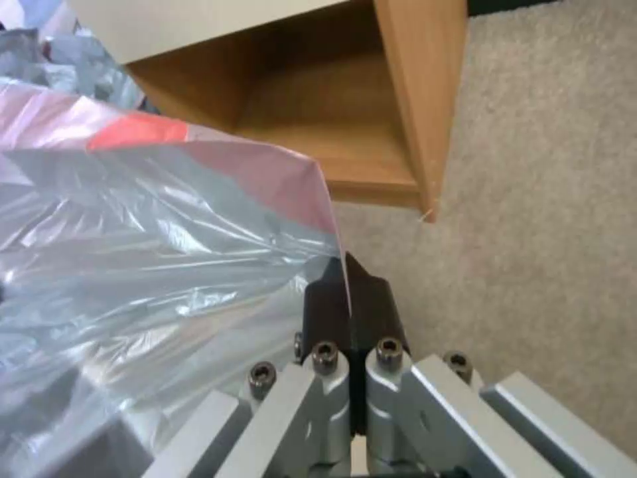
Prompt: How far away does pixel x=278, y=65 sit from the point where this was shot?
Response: 26.1 inches.

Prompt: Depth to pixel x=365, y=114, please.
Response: 20.2 inches.

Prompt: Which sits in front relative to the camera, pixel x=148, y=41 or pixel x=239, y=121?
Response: Pixel x=148, y=41.

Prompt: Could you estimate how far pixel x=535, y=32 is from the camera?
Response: 20.2 inches.

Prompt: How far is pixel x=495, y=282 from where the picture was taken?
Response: 16.1 inches.

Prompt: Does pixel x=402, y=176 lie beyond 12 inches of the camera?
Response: Yes.

